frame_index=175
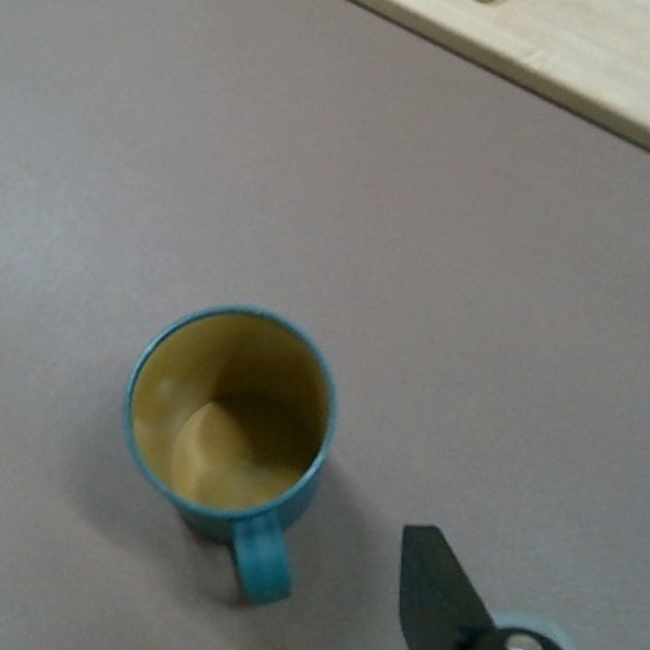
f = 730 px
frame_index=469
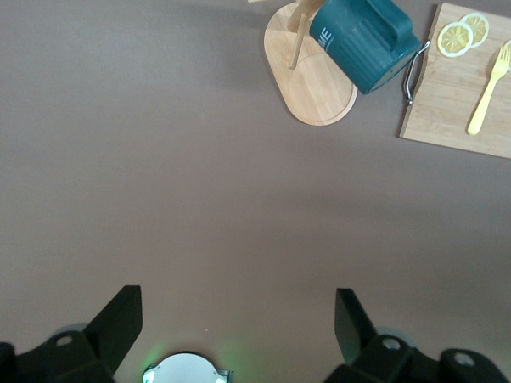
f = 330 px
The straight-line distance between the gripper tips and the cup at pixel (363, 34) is twenty-nine centimetres.
